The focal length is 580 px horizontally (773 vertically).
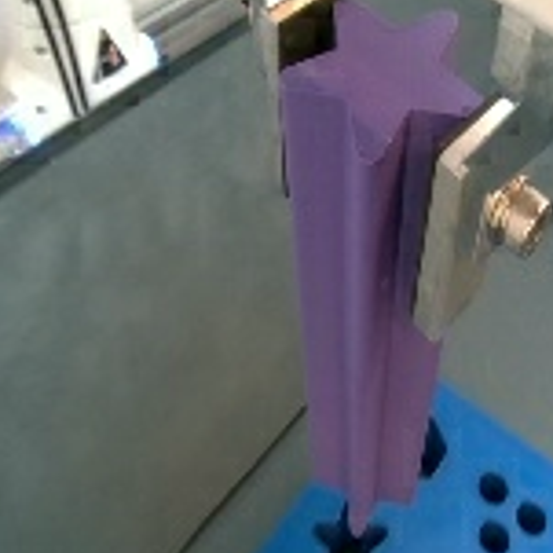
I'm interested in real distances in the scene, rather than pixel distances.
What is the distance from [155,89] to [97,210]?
82mm

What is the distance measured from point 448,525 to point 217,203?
0.23 metres

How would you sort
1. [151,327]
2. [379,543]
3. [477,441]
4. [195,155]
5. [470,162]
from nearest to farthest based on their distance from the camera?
[470,162]
[379,543]
[477,441]
[151,327]
[195,155]

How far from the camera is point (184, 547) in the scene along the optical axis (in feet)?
1.29

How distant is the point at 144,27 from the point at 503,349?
65.5 centimetres

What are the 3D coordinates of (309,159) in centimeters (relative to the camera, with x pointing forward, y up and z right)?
(12.6, 1.9, 0.7)

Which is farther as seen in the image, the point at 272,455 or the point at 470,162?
the point at 272,455

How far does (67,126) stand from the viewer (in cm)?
43.4

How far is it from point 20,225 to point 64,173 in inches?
1.46

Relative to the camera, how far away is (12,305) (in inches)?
14.30

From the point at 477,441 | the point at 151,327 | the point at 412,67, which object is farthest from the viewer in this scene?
the point at 151,327

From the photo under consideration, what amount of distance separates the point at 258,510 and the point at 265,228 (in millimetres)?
159

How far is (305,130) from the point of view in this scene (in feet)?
0.41

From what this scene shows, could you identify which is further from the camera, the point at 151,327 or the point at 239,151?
the point at 239,151

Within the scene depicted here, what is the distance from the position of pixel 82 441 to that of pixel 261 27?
0.29 meters

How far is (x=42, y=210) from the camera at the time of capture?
379 millimetres

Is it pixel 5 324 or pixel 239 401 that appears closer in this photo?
pixel 5 324

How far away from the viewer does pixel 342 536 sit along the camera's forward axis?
34.5 cm

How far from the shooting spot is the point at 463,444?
1.194 ft

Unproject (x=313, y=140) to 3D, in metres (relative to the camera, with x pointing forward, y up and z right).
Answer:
(0.124, 0.021, 0.008)

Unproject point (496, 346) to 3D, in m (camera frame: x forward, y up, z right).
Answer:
(0.473, -0.044, 0.188)

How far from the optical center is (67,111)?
570 mm

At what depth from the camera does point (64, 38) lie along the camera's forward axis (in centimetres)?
55.3
